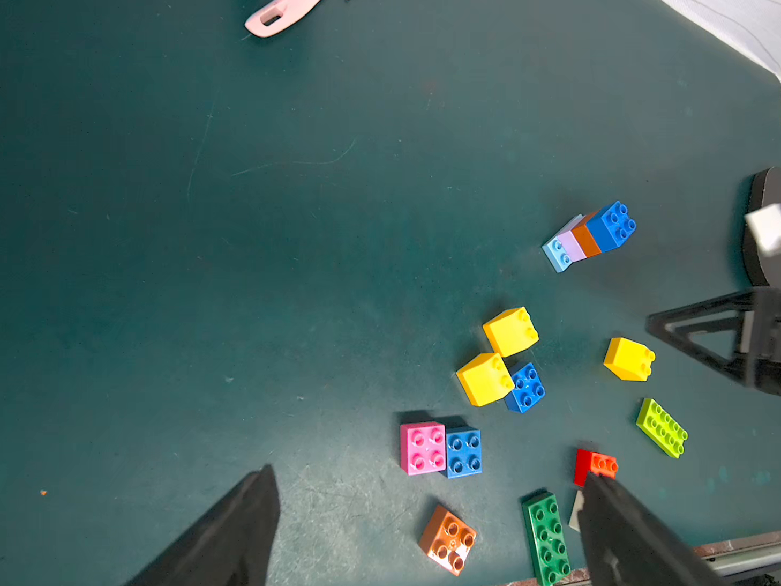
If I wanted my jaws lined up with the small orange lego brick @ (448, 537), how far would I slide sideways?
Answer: My estimate is 1.4 cm right.
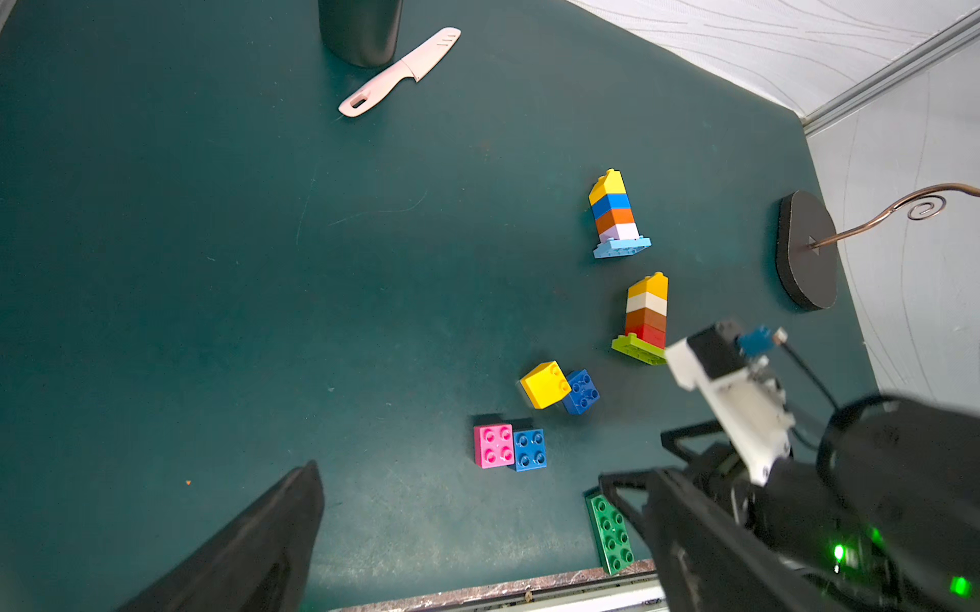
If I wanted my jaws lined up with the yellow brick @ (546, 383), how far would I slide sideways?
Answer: My estimate is 5.9 cm right.
